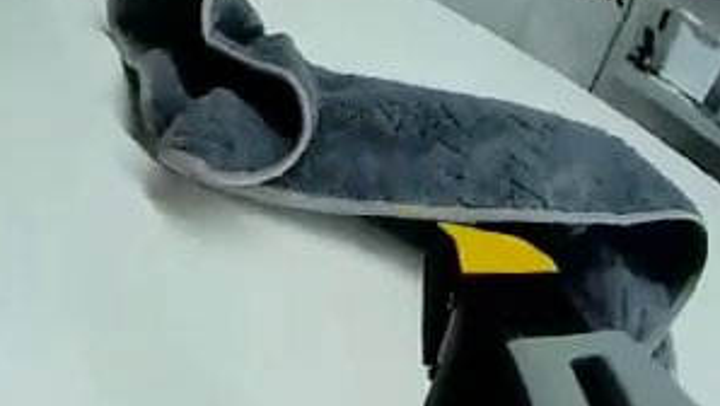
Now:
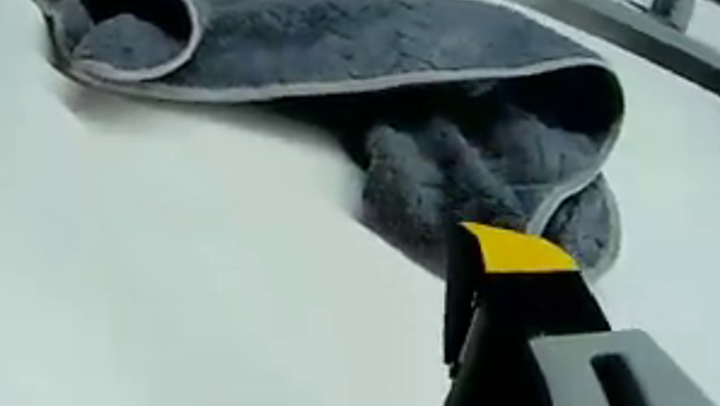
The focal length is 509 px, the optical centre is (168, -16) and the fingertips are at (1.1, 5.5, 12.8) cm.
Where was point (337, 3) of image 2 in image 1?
[450, 108]
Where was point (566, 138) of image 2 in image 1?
[647, 289]
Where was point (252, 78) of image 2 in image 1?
[356, 188]
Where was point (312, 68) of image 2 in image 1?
[421, 186]
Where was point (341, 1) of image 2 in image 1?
[455, 106]
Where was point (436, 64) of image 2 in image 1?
[548, 202]
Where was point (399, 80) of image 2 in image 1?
[510, 216]
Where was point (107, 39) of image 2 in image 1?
[205, 125]
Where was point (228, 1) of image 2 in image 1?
[336, 85]
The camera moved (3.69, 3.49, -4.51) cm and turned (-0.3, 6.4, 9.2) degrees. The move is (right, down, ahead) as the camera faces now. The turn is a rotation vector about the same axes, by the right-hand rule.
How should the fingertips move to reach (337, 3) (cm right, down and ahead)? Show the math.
In image 1: (450, 108)
Lens distortion: too large to triangulate
Depth ≈ 32.7 cm
Right of the camera ≈ 11.3 cm
Down from the camera ≈ 1.3 cm
From the fingertips = (right, down, depth) − fingertips = (11.3, 1.3, 32.7) − (1.1, 5.5, 12.8) = (10.2, -4.2, 19.9) cm
If I closed now, would that point be between the fingertips? no
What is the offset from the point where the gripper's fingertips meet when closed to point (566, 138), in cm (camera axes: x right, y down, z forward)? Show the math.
In image 1: (647, 289)
Lens distortion: too large to triangulate
Depth ≈ 20.8 cm
Right of the camera ≈ 22.1 cm
Down from the camera ≈ 8.6 cm
From the fingertips = (right, down, depth) − fingertips = (22.1, 8.6, 20.8) − (1.1, 5.5, 12.8) = (21.0, 3.1, 8.0) cm
If I closed now, would that point be between the fingertips? no
